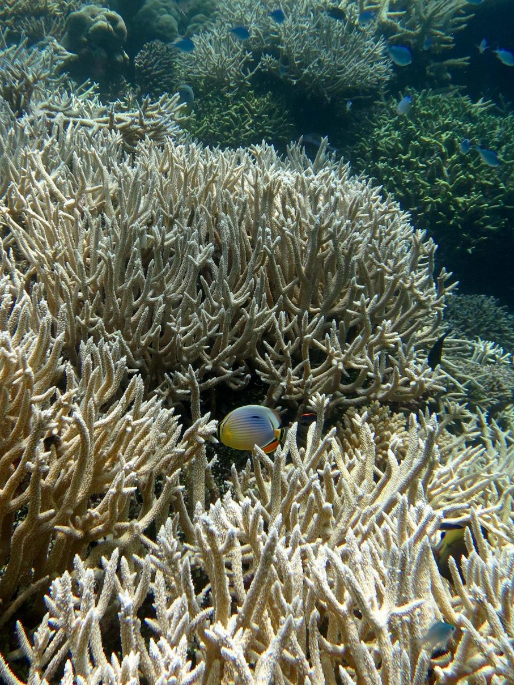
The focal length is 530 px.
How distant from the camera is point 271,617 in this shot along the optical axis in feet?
5.93

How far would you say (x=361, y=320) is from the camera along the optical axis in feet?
10.5

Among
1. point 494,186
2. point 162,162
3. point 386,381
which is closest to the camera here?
point 386,381

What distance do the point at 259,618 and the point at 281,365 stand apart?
59.1 inches

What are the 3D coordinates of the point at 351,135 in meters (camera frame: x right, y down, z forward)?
(1.51, -3.36, 8.46)

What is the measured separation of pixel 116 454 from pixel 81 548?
0.35 meters

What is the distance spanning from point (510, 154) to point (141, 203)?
24.0 feet

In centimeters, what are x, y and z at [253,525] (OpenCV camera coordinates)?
(-2, 62, 186)

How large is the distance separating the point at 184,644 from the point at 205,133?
24.9 feet

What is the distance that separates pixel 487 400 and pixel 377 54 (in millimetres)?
5852

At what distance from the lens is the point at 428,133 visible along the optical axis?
8245 millimetres

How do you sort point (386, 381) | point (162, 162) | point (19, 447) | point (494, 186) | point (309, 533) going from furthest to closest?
point (494, 186) > point (162, 162) > point (386, 381) > point (309, 533) > point (19, 447)

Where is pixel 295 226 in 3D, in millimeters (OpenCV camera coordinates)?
(233, -726, 3271)

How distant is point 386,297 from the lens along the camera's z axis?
327 cm

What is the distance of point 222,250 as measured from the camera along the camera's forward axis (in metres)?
2.92

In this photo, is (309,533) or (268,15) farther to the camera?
(268,15)

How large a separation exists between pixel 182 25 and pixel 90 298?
1059 centimetres

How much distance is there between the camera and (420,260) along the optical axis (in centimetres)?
399

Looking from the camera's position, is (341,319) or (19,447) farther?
(341,319)

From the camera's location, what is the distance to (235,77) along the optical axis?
803cm

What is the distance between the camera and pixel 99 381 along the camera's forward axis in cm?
215

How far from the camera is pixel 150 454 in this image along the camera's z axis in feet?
7.01

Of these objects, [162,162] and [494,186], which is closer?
[162,162]
